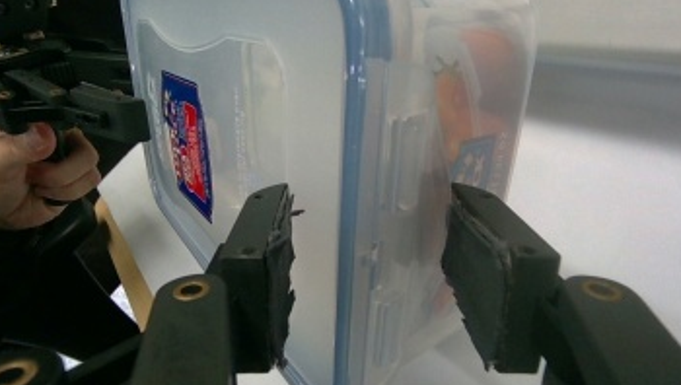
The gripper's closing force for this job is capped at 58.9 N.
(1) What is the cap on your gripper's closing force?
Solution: My gripper's closing force is capped at 58.9 N.
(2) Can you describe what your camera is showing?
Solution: A clear plastic container with a blue-edged lid stands on its side between two black gripper fingers, with something orange inside it and a person's hand holding a black device at the left.
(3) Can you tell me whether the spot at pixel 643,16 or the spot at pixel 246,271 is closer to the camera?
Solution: The spot at pixel 246,271
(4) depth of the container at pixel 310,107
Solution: 97 millimetres
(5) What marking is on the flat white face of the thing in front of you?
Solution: A blue and red label
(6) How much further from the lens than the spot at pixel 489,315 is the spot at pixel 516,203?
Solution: 128 millimetres
